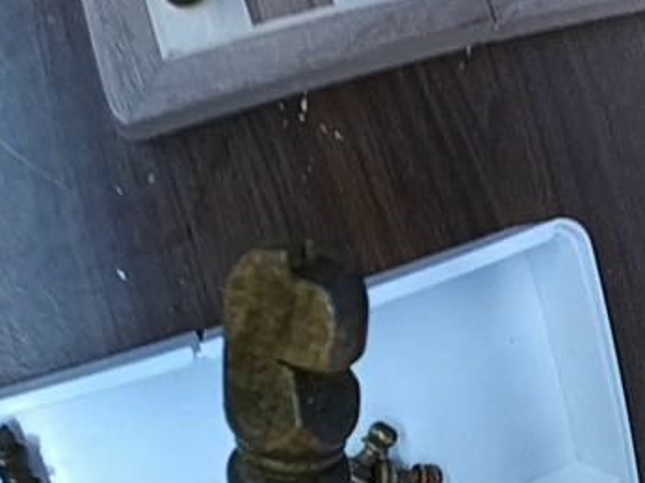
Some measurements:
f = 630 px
- the surface at (x=0, y=60) z-depth: 8.5 inches.
- viewer distance to the surface at (x=131, y=12): 7.9 inches.
- the surface at (x=344, y=54) distance to camera: 8.3 inches.
- the surface at (x=300, y=149) z distance from camera: 9.2 inches.
- the surface at (x=160, y=93) → the surface at (x=300, y=149) length: 2.2 inches.
- the surface at (x=188, y=450) camera depth: 8.6 inches.
- the surface at (x=160, y=93) camera range: 7.9 inches.
